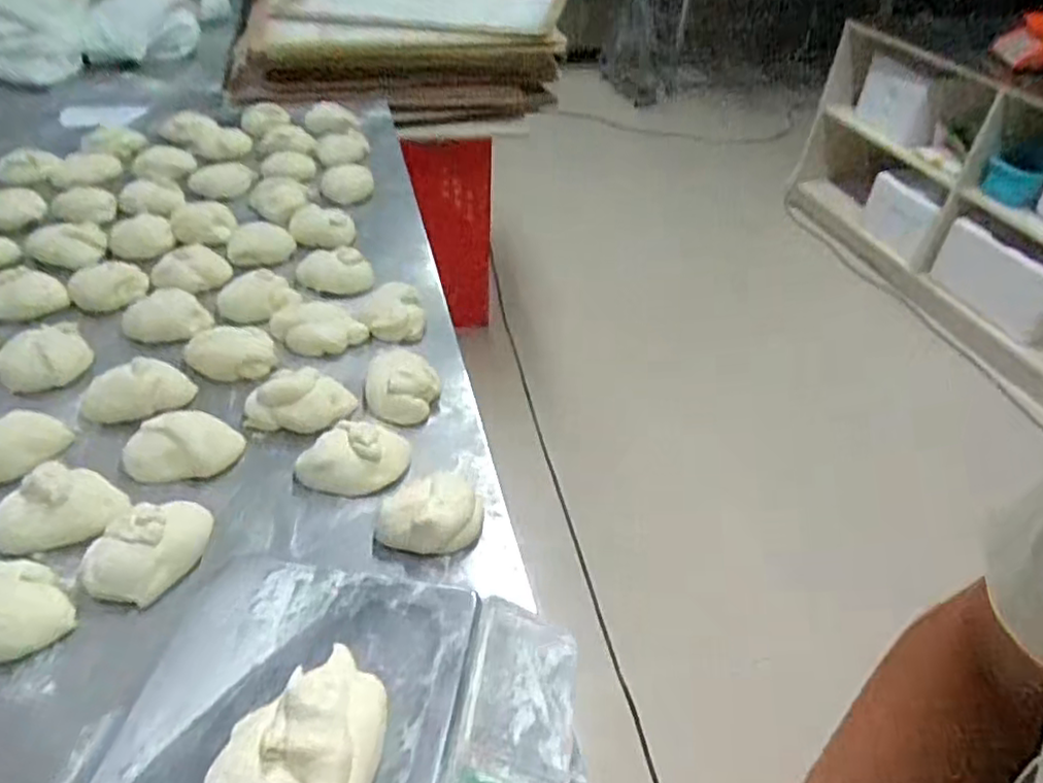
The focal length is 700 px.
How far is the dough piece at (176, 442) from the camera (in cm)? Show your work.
Edge pixels: (121, 453), (246, 442)
Actual span ≈ 14.5 cm
Apparent span = √((246 − 121)² + (453 − 442)²) = 125 px
Distance from the camera = focal length × actual span / apparent span = 700 × 14.5 / 125 = 81.2 cm
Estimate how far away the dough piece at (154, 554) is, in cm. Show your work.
Edge pixels: (97, 600), (195, 502)
Actual span ≈ 13.9 cm
Apparent span = √((195 − 97)² + (600 − 502)²) = 139 px
Distance from the camera = focal length × actual span / apparent span = 700 × 13.9 / 139 = 70.0 cm
